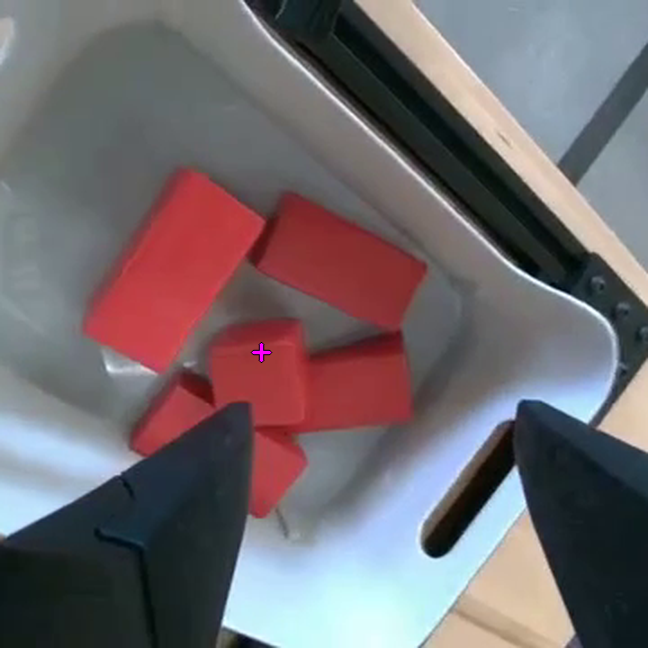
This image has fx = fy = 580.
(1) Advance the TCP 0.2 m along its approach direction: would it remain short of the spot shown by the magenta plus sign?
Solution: No.
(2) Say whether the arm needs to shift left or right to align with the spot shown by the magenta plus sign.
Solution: Confirmed: left.
